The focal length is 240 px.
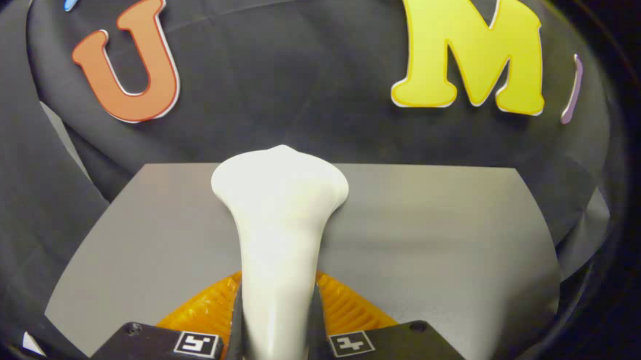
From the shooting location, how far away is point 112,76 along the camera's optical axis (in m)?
0.294

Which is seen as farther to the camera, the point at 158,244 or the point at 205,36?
the point at 205,36

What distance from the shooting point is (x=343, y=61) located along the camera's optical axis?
340 millimetres

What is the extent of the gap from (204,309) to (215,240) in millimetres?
86

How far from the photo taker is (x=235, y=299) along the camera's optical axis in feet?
0.320

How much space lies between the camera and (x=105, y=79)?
29.3 centimetres

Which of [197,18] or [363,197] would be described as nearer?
[363,197]

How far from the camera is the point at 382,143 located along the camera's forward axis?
44.6 centimetres

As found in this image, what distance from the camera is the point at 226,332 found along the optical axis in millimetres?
69

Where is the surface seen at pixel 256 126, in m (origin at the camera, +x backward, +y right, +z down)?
(-0.428, -0.120, -0.119)

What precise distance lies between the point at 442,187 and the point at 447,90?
0.245 metres

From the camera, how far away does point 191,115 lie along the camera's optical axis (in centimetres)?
40.2

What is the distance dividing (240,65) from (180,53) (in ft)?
0.393

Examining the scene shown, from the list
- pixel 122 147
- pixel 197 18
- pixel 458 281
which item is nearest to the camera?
pixel 458 281

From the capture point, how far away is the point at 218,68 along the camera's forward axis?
33.7cm

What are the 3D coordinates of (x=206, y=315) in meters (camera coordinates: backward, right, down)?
(-0.079, -0.047, 0.070)

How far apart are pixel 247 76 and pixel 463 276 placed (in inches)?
16.74
